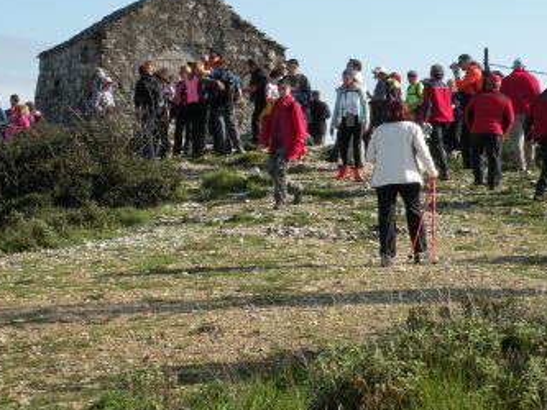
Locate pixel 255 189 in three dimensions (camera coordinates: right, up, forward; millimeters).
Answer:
(-336, 292, 22107)

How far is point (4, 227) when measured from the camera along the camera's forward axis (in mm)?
18880

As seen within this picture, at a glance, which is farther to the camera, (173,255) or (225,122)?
(225,122)

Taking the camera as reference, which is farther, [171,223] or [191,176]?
[191,176]

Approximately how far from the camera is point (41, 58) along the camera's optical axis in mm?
36876

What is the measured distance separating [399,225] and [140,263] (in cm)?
446

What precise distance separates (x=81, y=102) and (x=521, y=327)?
2731 cm

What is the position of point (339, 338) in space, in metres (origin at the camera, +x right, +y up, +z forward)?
(0.51, -1.04, 9.27)

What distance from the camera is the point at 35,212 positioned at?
19.5 metres

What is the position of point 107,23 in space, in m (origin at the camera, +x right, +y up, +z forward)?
(-4.65, 5.09, 33.12)

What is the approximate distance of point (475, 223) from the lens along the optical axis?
1762cm

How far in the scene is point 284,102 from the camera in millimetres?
18436

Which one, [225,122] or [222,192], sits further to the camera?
[225,122]

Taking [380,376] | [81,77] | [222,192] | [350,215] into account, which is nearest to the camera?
[380,376]

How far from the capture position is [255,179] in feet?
74.6

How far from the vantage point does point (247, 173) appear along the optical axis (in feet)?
80.4

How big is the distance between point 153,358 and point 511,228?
910cm

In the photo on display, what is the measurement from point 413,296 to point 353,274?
6.45 ft

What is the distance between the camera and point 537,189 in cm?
1945

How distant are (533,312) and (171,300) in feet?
15.8

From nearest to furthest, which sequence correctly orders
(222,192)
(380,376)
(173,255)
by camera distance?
(380,376), (173,255), (222,192)

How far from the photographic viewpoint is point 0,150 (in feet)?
68.1

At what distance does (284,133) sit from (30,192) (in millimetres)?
4754
